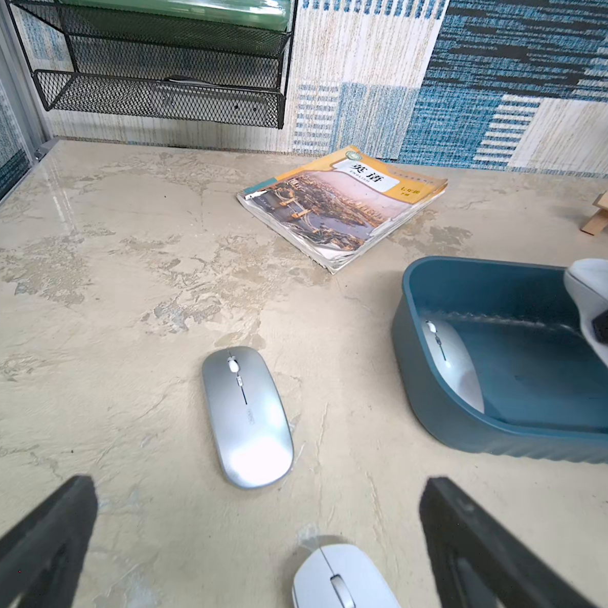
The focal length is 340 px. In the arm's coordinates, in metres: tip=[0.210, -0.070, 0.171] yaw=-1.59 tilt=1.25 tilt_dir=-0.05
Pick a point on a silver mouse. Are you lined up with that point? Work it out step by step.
Silver mouse: at (249, 425)
Where the gripper would land if lowered vertically: (240, 583)
Offset right in the picture ≈ 0.002 m
Offset up in the picture ≈ 0.082 m
Picture right, in the arm's axes = (cos(yaw), sin(yaw)) = (cos(-1.59), sin(-1.59)) = (-0.019, -1.000)
Picture up, in the arm's axes = (-sin(yaw), cos(yaw)) = (1.000, -0.019)
Move = offset right · picture right + offset up · picture up = 0.002 · (-0.019, -1.000) + 0.082 · (1.000, -0.019) = (0.082, -0.004) m
Goal = tip + move = (0.210, -0.070) + (0.082, -0.004) = (0.292, -0.074) m
Length of the move = √(0.082² + (-0.004)²) = 0.082 m
Lined up (within 0.02 m)? 0.082 ≥ 0.02, so no
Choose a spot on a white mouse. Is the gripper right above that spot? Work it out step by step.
White mouse: at (338, 582)
Where the gripper would land if lowered vertically: (240, 583)
Offset right in the picture ≈ 0.055 m
Offset up in the picture ≈ -0.002 m
Picture right, in the arm's axes = (cos(yaw), sin(yaw)) = (cos(-1.59), sin(-1.59)) = (-0.019, -1.000)
Picture up, in the arm's axes = (-sin(yaw), cos(yaw)) = (1.000, -0.019)
Move = offset right · picture right + offset up · picture up = 0.055 · (-0.019, -1.000) + (-0.002) · (1.000, -0.019) = (-0.003, -0.055) m
Goal = tip + move = (0.210, -0.070) + (-0.003, -0.055) = (0.207, -0.125) m
Length of the move = √((-0.003)² + (-0.055)²) = 0.055 m
Lined up (within 0.02 m)? 0.055 ≥ 0.02, so no
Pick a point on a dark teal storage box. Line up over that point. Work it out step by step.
Dark teal storage box: at (563, 412)
Where the gripper would land if lowered vertically: (240, 583)
Offset right in the picture ≈ 0.272 m
Offset up in the picture ≈ 0.108 m
Picture right, in the arm's axes = (cos(yaw), sin(yaw)) = (cos(-1.59), sin(-1.59)) = (-0.019, -1.000)
Picture up, in the arm's axes = (-sin(yaw), cos(yaw)) = (1.000, -0.019)
Move = offset right · picture right + offset up · picture up = 0.272 · (-0.019, -1.000) + 0.108 · (1.000, -0.019) = (0.103, -0.274) m
Goal = tip + move = (0.210, -0.070) + (0.103, -0.274) = (0.313, -0.344) m
Length of the move = √(0.103² + (-0.274)²) = 0.293 m
Already lined up (within 0.02 m)? 0.293 ≥ 0.02, so no
